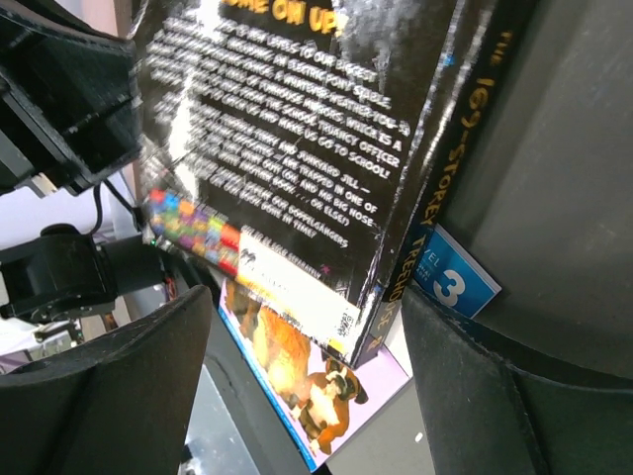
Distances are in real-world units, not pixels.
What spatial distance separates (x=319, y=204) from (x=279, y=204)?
1.9 centimetres

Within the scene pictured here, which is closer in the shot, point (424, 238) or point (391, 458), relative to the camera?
point (424, 238)

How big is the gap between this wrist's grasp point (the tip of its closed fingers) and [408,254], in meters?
0.04

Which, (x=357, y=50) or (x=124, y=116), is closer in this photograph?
(x=357, y=50)

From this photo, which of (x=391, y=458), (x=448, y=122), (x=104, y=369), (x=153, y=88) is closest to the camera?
(x=104, y=369)

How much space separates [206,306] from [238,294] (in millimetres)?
160

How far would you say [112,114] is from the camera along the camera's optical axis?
0.576 ft

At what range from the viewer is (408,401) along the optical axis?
0.17 meters

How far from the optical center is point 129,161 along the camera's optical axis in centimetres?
18.4

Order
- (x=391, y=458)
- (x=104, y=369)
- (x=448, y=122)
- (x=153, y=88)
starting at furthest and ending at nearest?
(x=391, y=458) → (x=153, y=88) → (x=448, y=122) → (x=104, y=369)

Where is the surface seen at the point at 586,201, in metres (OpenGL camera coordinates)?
(0.068, 0.010, -0.096)

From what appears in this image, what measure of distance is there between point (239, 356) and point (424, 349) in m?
0.27

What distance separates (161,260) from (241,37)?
0.35 metres

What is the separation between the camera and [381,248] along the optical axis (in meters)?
0.12

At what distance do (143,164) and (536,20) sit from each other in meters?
0.16

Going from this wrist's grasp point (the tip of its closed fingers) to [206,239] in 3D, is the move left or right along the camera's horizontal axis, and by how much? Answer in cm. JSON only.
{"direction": "left", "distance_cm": 4.7}

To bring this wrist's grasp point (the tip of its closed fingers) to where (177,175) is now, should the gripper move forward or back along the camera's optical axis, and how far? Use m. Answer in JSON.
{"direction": "forward", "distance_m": 0.024}

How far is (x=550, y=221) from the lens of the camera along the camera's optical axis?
10.4cm

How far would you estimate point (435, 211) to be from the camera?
12.0cm

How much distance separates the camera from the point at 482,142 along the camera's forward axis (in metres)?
0.11

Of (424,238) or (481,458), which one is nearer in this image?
(481,458)

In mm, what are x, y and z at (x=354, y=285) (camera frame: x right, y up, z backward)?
(13, -15, -134)

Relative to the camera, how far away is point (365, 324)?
0.14 m

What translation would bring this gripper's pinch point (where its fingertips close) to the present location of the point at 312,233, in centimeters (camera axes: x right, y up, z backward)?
(0.2, 2.3, 1.0)

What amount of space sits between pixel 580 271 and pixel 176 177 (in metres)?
0.16

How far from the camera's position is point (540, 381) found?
0.204 feet

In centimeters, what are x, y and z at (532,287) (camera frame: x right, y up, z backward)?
(6.4, -1.4, -11.4)
